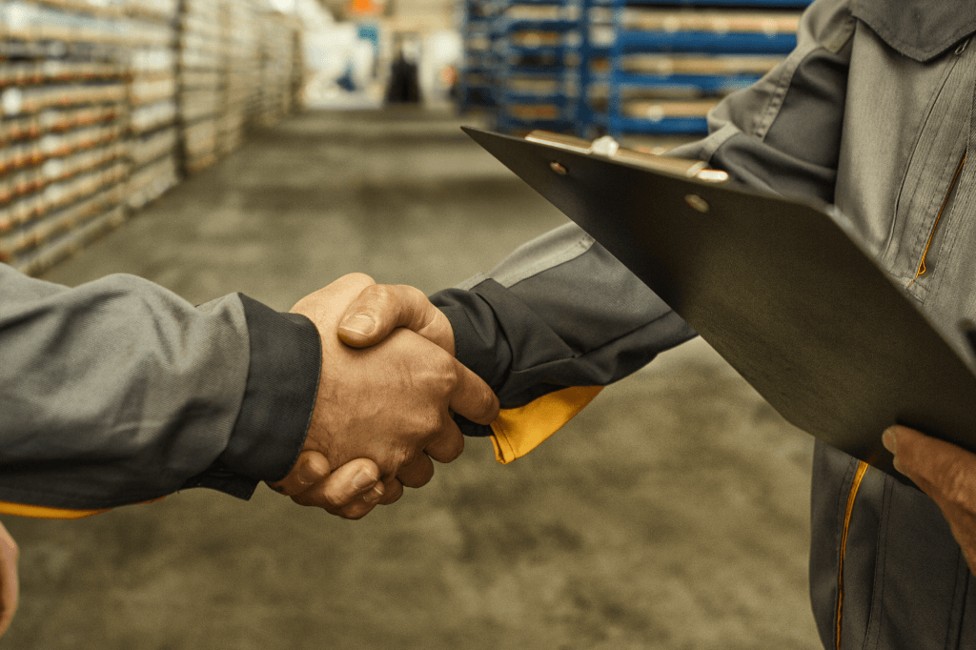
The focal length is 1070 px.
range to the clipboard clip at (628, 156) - 0.590 metres
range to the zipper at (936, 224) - 0.688 metres
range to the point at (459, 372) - 0.791 metres
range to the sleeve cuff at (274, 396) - 0.692 metres
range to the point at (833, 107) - 0.804 metres
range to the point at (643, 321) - 0.832 metres
